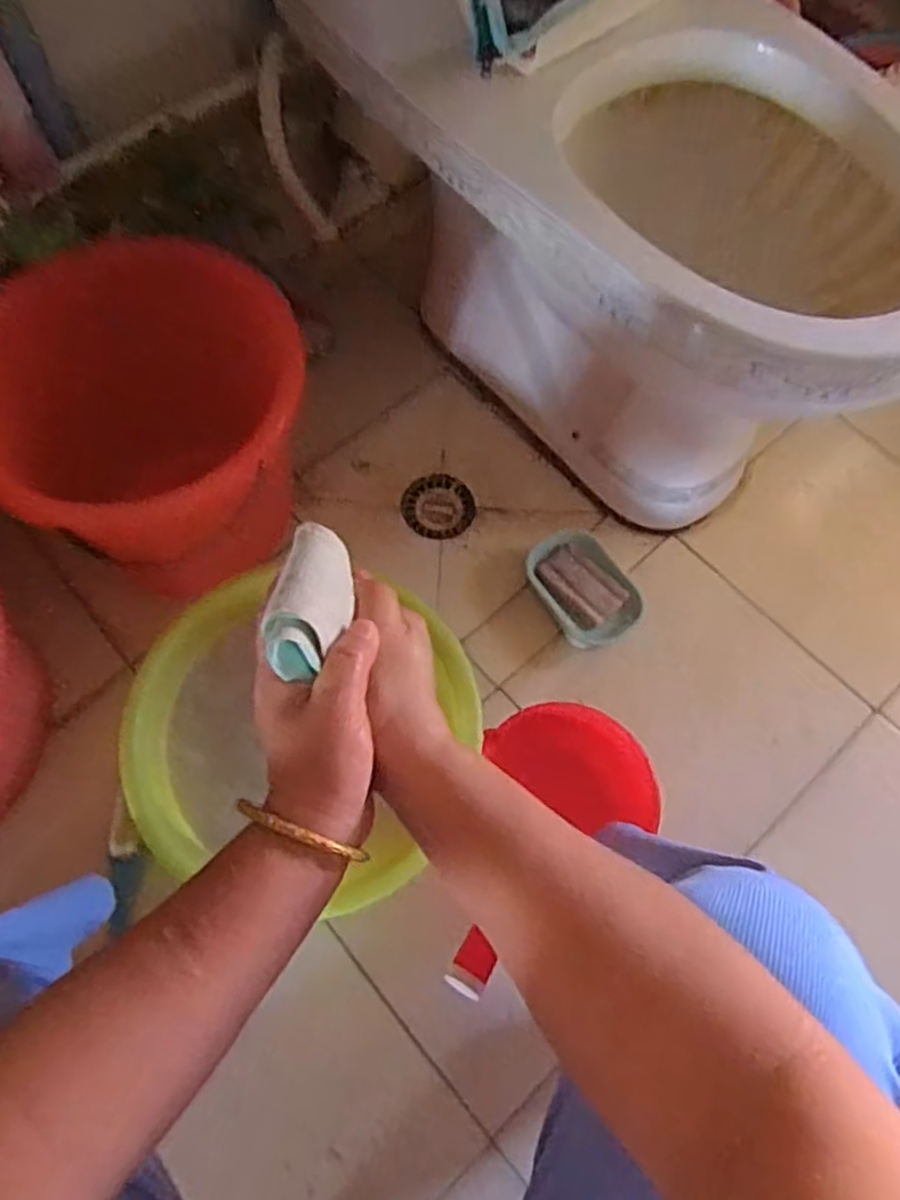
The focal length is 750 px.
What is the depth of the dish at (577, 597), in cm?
86.9
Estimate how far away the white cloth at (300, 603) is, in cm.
35.8
